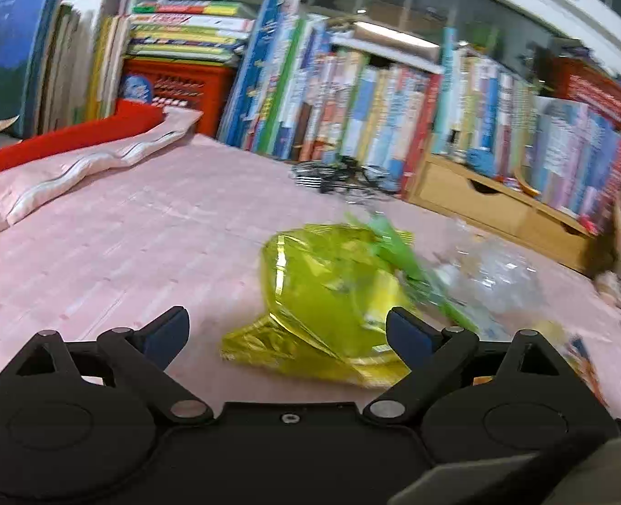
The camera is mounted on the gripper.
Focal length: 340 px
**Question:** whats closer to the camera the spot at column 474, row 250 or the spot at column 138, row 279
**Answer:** The spot at column 138, row 279

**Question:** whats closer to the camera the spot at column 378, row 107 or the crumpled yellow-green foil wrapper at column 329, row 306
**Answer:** The crumpled yellow-green foil wrapper at column 329, row 306

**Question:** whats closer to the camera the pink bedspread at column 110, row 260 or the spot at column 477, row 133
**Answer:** The pink bedspread at column 110, row 260

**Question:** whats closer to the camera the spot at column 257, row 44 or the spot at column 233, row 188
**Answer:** The spot at column 233, row 188

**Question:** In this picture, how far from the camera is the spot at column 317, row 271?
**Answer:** 24.8 centimetres

